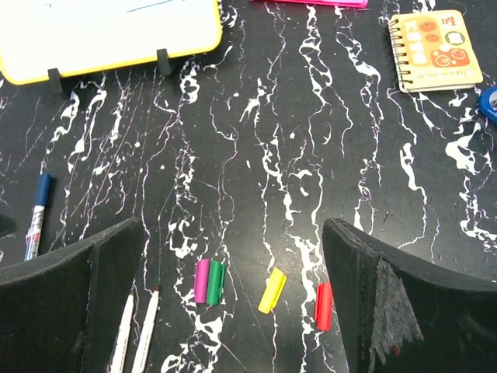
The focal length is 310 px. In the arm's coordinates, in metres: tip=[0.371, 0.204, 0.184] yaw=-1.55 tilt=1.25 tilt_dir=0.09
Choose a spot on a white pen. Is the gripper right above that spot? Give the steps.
White pen: pixel (145, 337)
Spot straight below the gripper: (271, 264)
Gap right in the image ≈ -0.121 m
Gap up in the image ≈ -0.065 m
Image right, in the arm's axes = (cos(yaw), sin(yaw)) = (cos(-1.55), sin(-1.55)) = (0.021, -1.000)
Image up, in the arm's axes = (-sin(yaw), cos(yaw)) = (1.000, 0.021)
Move = gap right * image right + gap up * image up = -0.121 * (0.021, -1.000) + (-0.065) * (1.000, 0.021) = (-0.068, 0.120) m
New position = tip + move = (0.371, 0.204) + (-0.068, 0.120) = (0.303, 0.324) m
Length of the move = sqrt((-0.068)^2 + 0.120^2) = 0.138 m
Lined up (within 0.02 m)? 0.138 >= 0.02, so no
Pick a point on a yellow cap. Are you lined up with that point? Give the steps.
Yellow cap: pixel (278, 279)
Spot straight below the gripper: (271, 264)
Gap right in the image ≈ 0.008 m
Gap up in the image ≈ -0.015 m
Image right, in the arm's axes = (cos(yaw), sin(yaw)) = (cos(-1.55), sin(-1.55)) = (0.021, -1.000)
Image up, in the arm's axes = (-sin(yaw), cos(yaw)) = (1.000, 0.021)
Move = gap right * image right + gap up * image up = 0.008 * (0.021, -1.000) + (-0.015) * (1.000, 0.021) = (-0.015, -0.008) m
New position = tip + move = (0.371, 0.204) + (-0.015, -0.008) = (0.356, 0.196) m
Length of the move = sqrt((-0.015)^2 + (-0.008)^2) = 0.017 m
Lined up (within 0.02 m)? 0.017 < 0.02, so yes
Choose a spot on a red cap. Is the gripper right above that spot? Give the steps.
Red cap: pixel (324, 295)
Spot straight below the gripper: (271, 264)
Gap right in the image ≈ 0.049 m
Gap up in the image ≈ -0.030 m
Image right, in the arm's axes = (cos(yaw), sin(yaw)) = (cos(-1.55), sin(-1.55)) = (0.021, -1.000)
Image up, in the arm's axes = (-sin(yaw), cos(yaw)) = (1.000, 0.021)
Move = gap right * image right + gap up * image up = 0.049 * (0.021, -1.000) + (-0.030) * (1.000, 0.021) = (-0.029, -0.050) m
New position = tip + move = (0.371, 0.204) + (-0.029, -0.050) = (0.342, 0.154) m
Length of the move = sqrt((-0.029)^2 + (-0.050)^2) = 0.058 m
Lined up (within 0.02 m)? 0.058 >= 0.02, so no
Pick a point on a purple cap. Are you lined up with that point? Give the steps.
Purple cap: pixel (204, 264)
Spot straight below the gripper: (271, 264)
Gap right in the image ≈ -0.065 m
Gap up in the image ≈ 0.001 m
Image right, in the arm's axes = (cos(yaw), sin(yaw)) = (cos(-1.55), sin(-1.55)) = (0.021, -1.000)
Image up, in the arm's axes = (-sin(yaw), cos(yaw)) = (1.000, 0.021)
Move = gap right * image right + gap up * image up = -0.065 * (0.021, -1.000) + 0.001 * (1.000, 0.021) = (0.000, 0.065) m
New position = tip + move = (0.371, 0.204) + (0.000, 0.065) = (0.371, 0.269) m
Length of the move = sqrt(0.000^2 + 0.065^2) = 0.065 m
Lined up (within 0.02 m)? 0.065 >= 0.02, so no
